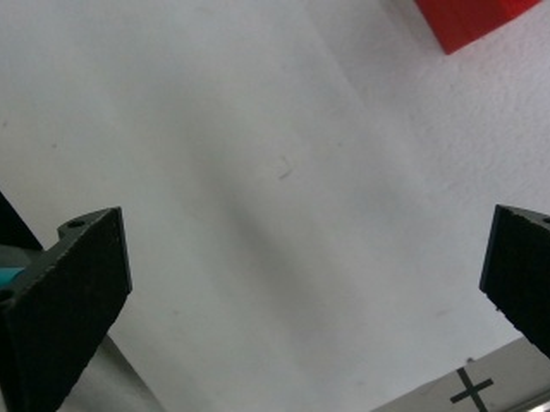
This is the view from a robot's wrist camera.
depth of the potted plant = No potted plant in this image
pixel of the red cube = (475, 19)
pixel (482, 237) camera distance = 14.2 cm
